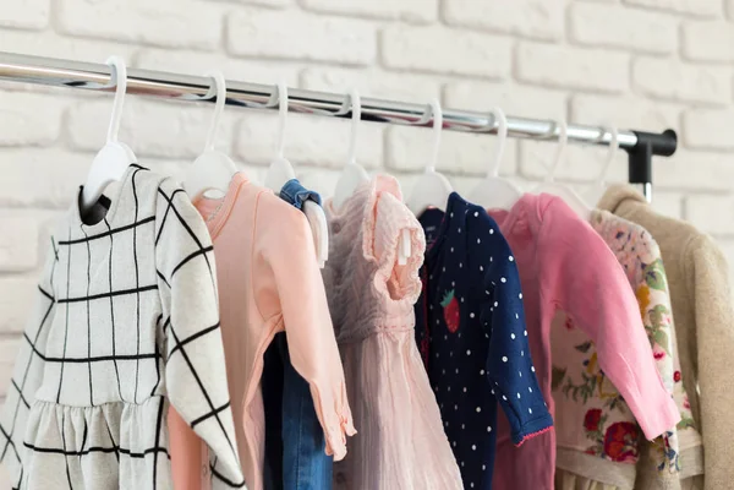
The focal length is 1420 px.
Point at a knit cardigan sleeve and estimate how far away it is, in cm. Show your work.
Position in the image: (602, 311)
Endpoints: (543, 199), (666, 429)
Span in the image = sqrt((666 - 543)^2 + (429 - 199)^2) = 261 px
Physical span: about 22.5 cm
Distance = focal length * physical span / span in the image = 1420 * 22.5 / 261 = 122.4 cm
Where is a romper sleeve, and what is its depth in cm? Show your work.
Position in the image: (192, 330)
Endpoints: (168, 180), (222, 479)
Span in the image = sqrt((222 - 168)^2 + (479 - 180)^2) = 304 px
Physical span: about 22.3 cm
Distance = focal length * physical span / span in the image = 1420 * 22.3 / 304 = 104.2 cm
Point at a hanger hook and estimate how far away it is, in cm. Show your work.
Position in the image: (119, 94)
Endpoints: (114, 142), (119, 56)
Span in the image = sqrt((119 - 114)^2 + (142 - 56)^2) = 86 px
Physical span: about 7.1 cm
Distance = focal length * physical span / span in the image = 1420 * 7.1 / 86 = 117.2 cm
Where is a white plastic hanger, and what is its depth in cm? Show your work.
Position in the image: (288, 173)
Endpoints: (278, 85), (322, 266)
Span in the image = sqrt((322 - 278)^2 + (266 - 85)^2) = 186 px
Physical span: about 15.2 cm
Distance = focal length * physical span / span in the image = 1420 * 15.2 / 186 = 116.0 cm
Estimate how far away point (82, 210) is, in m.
1.196
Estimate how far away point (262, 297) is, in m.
1.108
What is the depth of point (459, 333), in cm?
122.3
